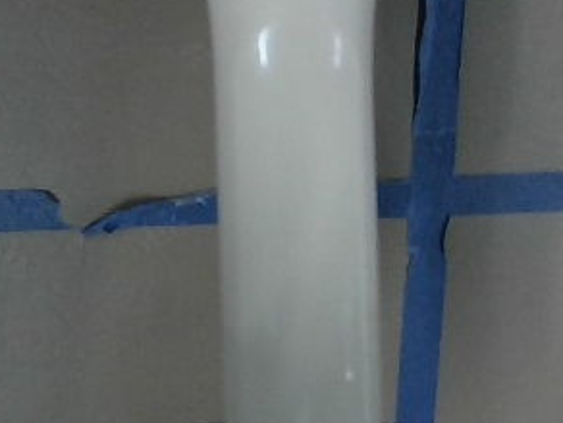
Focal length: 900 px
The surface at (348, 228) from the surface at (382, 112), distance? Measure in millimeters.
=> 78 millimeters
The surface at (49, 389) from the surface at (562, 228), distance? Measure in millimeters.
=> 127 millimeters
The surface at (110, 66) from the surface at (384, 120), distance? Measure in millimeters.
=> 61 millimeters
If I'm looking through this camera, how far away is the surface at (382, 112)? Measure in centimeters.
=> 19.8 centimeters
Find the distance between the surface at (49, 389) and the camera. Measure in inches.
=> 8.4 inches
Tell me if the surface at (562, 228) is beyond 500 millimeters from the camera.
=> no
